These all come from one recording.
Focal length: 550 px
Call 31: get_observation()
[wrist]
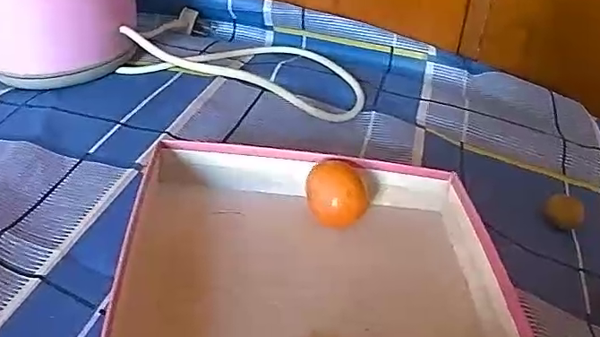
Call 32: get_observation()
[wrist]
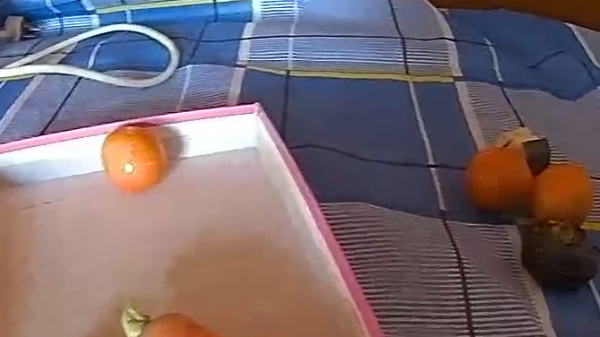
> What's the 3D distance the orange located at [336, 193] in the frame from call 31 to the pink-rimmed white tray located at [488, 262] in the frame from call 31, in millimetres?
About 94 mm apart.
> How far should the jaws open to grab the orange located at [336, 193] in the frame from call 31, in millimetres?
About 35 mm across.
